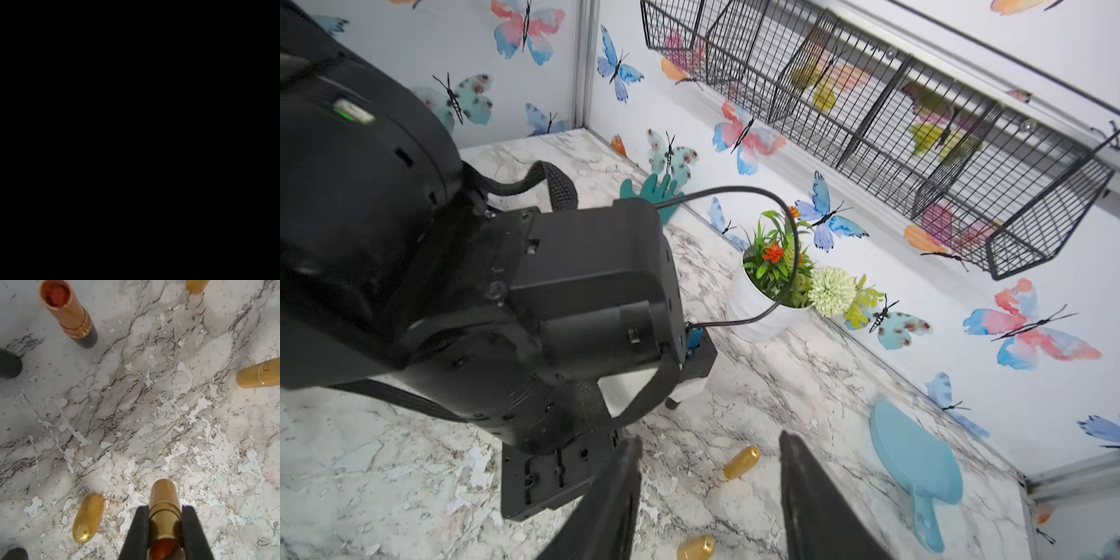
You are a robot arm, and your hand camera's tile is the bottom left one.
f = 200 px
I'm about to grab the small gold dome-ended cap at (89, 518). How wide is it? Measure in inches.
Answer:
0.7 inches.
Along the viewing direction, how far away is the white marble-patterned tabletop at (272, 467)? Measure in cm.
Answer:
18.9 centimetres.
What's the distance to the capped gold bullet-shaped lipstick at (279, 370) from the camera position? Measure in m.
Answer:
0.133 metres.
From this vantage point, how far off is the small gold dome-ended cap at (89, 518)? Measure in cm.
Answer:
13.7 centimetres.
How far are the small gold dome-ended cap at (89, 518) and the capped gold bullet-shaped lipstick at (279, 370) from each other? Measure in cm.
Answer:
16.3 centimetres.
